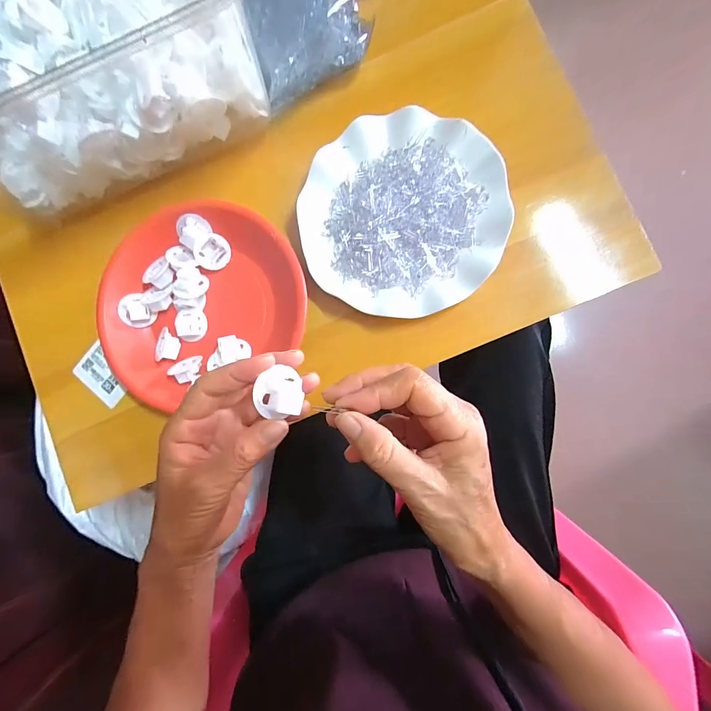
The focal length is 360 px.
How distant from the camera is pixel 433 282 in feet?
1.040

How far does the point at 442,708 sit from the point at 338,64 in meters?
0.511

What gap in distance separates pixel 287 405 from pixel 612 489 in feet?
4.723

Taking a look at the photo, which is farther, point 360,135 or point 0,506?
point 0,506

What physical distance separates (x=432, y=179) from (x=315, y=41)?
17.1cm

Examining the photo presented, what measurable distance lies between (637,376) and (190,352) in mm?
1284

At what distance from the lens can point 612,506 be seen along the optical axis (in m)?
1.239

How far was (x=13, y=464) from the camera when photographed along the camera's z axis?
0.510 metres

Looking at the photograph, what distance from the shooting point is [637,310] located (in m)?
1.058

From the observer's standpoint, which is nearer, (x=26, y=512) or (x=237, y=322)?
(x=237, y=322)

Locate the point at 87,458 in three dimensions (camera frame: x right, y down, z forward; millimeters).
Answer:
(-267, 102, 354)

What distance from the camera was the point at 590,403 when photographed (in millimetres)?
1243

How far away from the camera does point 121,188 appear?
1.135ft

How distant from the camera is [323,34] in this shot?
32.5 cm

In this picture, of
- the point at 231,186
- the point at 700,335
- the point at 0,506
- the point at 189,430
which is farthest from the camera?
the point at 700,335

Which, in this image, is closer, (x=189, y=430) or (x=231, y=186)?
(x=189, y=430)

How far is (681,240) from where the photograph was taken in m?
0.982

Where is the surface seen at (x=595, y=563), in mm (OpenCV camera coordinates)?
(250, 216, 369)

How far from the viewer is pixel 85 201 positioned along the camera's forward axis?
1.125ft

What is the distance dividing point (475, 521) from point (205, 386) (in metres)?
0.169

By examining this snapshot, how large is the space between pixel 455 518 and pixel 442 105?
389mm

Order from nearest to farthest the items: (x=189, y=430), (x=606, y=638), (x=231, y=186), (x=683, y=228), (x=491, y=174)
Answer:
(x=189, y=430) < (x=606, y=638) < (x=491, y=174) < (x=231, y=186) < (x=683, y=228)

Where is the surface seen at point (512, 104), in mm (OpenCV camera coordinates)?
(154, -246, 348)
